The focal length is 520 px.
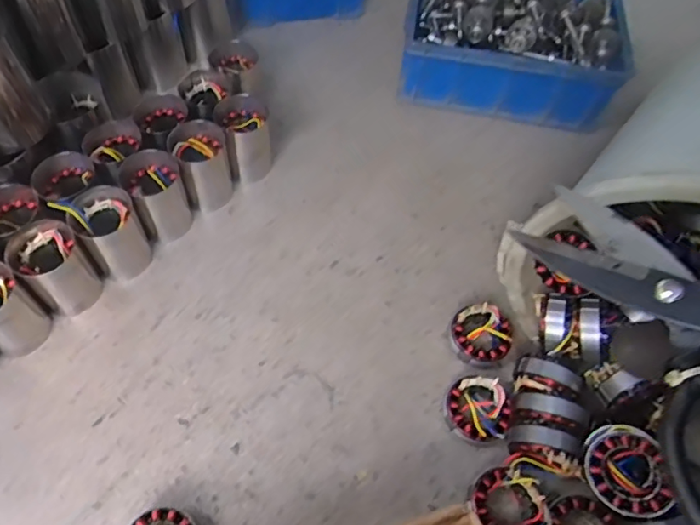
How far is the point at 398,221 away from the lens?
34.47 inches

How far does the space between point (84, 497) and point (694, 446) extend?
0.678 m

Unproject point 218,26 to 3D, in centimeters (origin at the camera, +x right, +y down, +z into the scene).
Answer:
(-26.5, -47.4, 99.8)

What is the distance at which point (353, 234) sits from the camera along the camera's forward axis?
88.0cm

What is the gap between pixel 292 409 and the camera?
28.25 inches

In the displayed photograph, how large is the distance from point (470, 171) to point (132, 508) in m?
0.736

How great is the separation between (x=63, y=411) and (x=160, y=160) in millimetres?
382

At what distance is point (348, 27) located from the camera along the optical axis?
1.124 metres

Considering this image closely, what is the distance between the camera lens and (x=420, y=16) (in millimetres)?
974

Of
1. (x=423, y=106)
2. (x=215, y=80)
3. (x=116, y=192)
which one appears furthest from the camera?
(x=423, y=106)

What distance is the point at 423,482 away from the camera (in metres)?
0.697

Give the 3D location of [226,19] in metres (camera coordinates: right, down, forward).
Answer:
(-0.247, -0.485, 0.993)

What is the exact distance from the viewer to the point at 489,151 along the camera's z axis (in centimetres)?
94.2

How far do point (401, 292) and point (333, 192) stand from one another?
214 mm

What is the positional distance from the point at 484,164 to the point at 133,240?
0.609 metres

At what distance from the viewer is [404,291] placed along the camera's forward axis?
0.811 meters

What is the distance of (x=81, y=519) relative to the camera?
63.4 centimetres

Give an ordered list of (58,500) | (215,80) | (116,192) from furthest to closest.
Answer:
(215,80)
(116,192)
(58,500)

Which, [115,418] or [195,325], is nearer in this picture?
[115,418]

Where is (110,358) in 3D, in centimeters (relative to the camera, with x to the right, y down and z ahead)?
(-34.5, 13.8, 72.8)

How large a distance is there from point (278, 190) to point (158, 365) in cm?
35.1

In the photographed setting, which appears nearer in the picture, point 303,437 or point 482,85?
point 303,437

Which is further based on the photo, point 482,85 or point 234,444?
point 482,85
